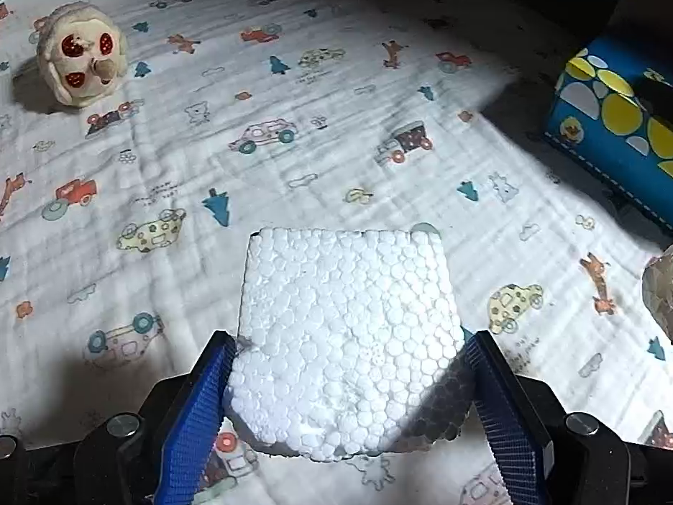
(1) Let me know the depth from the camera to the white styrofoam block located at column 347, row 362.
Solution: 10.6 cm
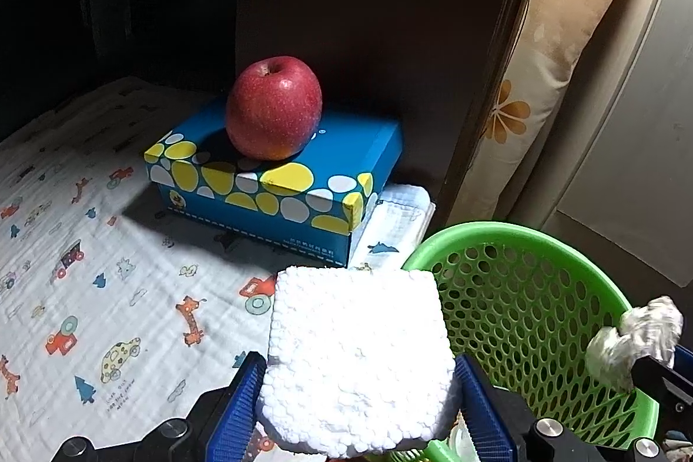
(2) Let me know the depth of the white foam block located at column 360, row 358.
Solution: 10.8 cm
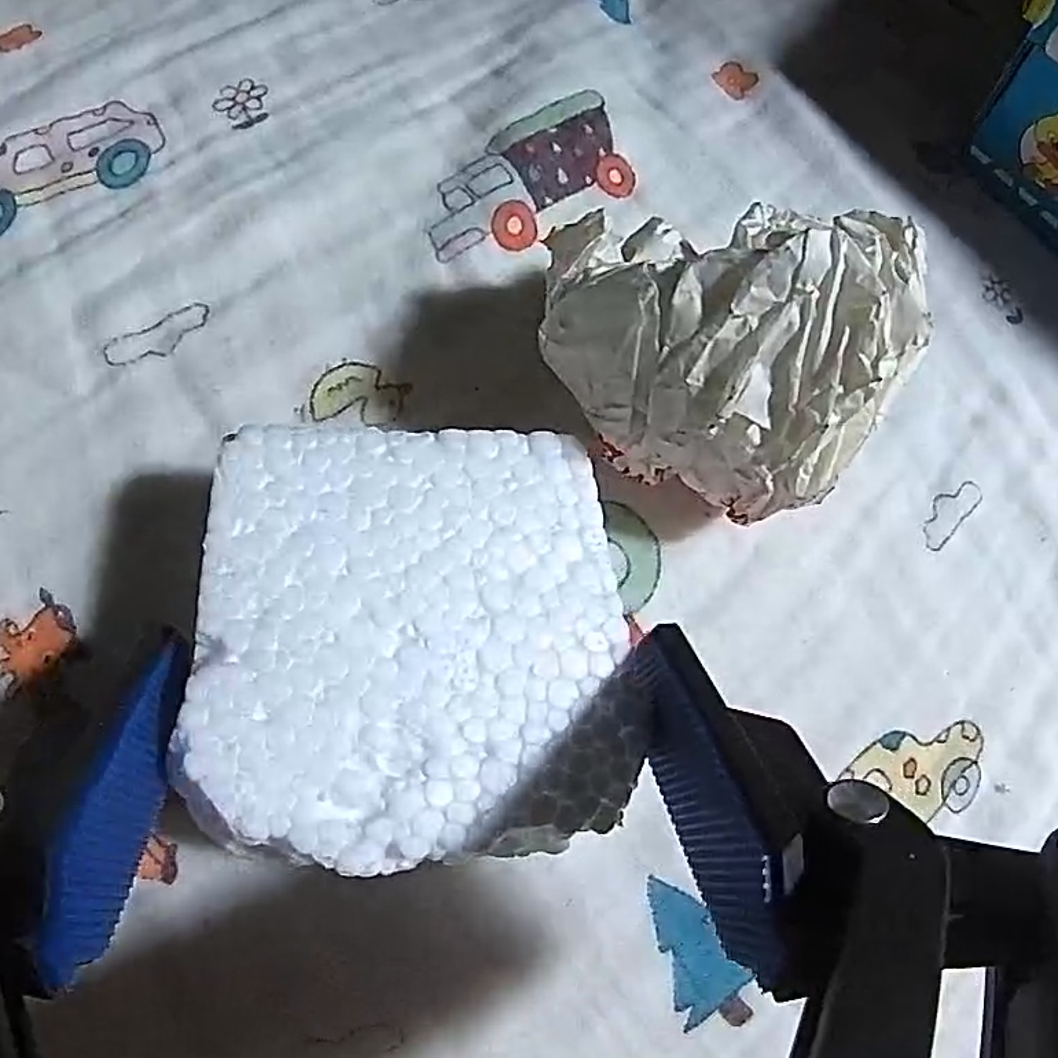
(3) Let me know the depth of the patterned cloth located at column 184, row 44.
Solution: 19.1 cm
